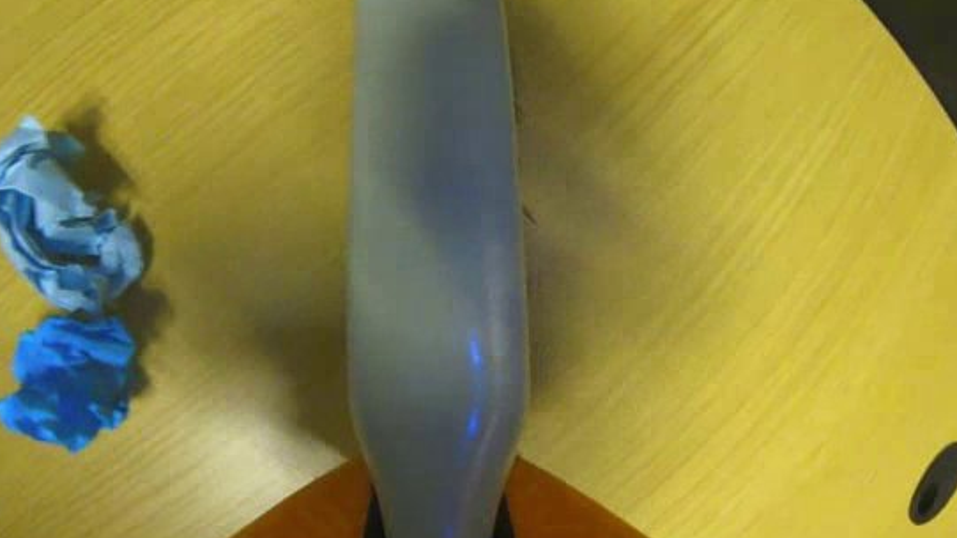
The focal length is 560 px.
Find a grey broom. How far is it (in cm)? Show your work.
Pixel: (434, 271)
Opposite edges: (348, 391), (525, 385)
Size in the image = √((525 - 348)² + (391 - 385)²) = 177 px
Actual size ≈ 3.3 cm
Distance = focal length × actual size / size in the image = 560 × 3.3 / 177 = 10.4 cm
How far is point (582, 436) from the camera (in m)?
0.154
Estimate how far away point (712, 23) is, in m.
0.175
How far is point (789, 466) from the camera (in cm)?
15.8
